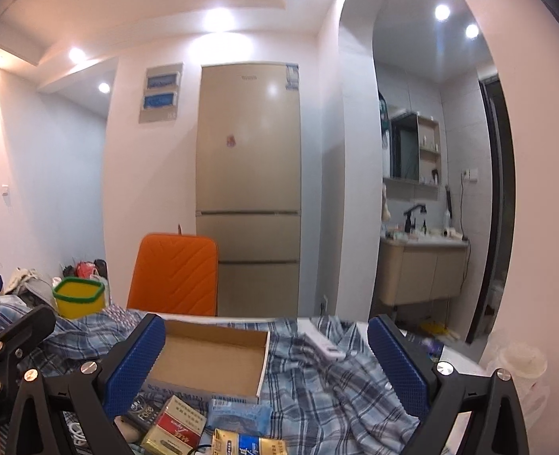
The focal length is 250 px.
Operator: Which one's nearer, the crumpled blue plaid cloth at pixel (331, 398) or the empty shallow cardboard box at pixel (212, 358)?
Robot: the crumpled blue plaid cloth
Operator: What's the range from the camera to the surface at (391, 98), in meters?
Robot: 1.711m
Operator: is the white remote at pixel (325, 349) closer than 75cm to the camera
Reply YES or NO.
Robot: YES
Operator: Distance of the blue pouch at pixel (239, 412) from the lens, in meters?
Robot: 0.234m
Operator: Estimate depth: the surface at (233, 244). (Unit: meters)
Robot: 1.185m
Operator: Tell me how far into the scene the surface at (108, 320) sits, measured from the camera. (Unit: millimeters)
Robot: 426mm
